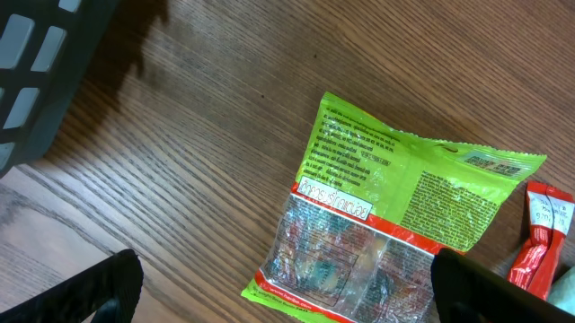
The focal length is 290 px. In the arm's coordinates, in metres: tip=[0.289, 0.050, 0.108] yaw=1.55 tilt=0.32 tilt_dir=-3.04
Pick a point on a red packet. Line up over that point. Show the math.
Red packet: pixel (534, 250)
Where the gripper would land: (293, 188)
Error right in the picture ~ 0.168 m
Error up in the picture ~ -0.041 m
Picture right, in the arm's axes = (cos(yaw), sin(yaw)) = (cos(1.55), sin(1.55)) = (0.021, 1.000)
Picture up, in the arm's axes = (-sin(yaw), cos(yaw)) = (-1.000, 0.021)
Move = error right * picture right + error up * picture up = 0.168 * (0.021, 1.000) + (-0.041) * (-1.000, 0.021) = (0.045, 0.167) m
New position = tip + move = (0.289, 0.050) + (0.045, 0.167) = (0.334, 0.217) m
Length of the move = sqrt(0.045**2 + 0.167**2) = 0.173 m
Lined up already (within 0.02 m)? 0.173 >= 0.02, so no
